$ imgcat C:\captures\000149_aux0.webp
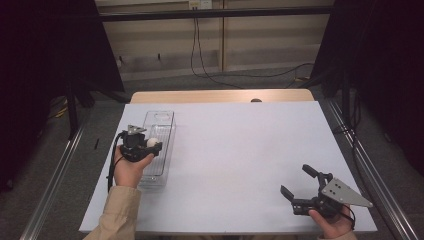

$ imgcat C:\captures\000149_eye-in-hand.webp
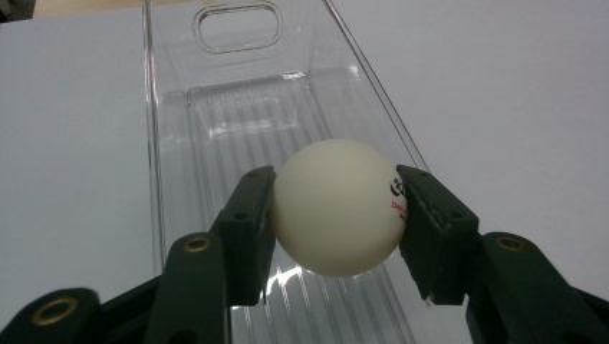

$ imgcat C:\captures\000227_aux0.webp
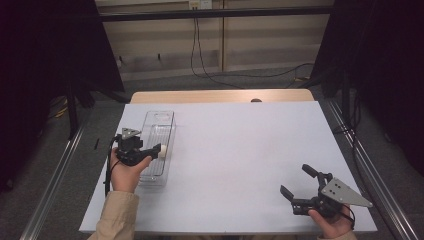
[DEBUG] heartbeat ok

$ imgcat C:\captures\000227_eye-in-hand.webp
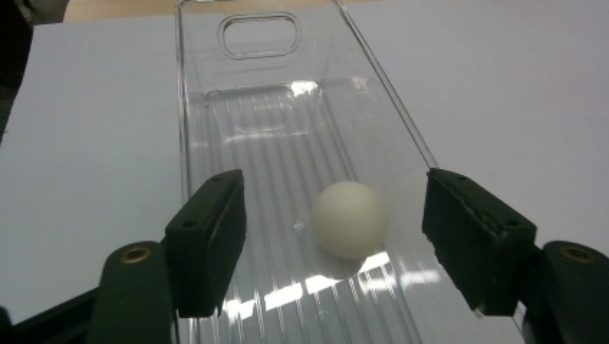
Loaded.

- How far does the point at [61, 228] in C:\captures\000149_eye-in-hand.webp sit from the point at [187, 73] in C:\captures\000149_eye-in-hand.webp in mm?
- 134 mm
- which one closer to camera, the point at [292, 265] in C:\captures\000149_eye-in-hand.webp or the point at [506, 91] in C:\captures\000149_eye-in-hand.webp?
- the point at [292, 265] in C:\captures\000149_eye-in-hand.webp
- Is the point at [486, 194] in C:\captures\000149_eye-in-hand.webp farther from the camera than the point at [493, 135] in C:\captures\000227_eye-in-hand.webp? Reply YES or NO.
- NO
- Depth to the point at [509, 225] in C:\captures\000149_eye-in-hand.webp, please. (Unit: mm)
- 190 mm
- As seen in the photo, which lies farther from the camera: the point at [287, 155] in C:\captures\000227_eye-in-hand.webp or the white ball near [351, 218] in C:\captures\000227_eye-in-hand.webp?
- the point at [287, 155] in C:\captures\000227_eye-in-hand.webp
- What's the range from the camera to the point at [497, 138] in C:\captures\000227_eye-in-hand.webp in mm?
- 239 mm
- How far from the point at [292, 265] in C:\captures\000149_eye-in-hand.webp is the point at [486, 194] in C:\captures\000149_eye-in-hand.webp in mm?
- 133 mm
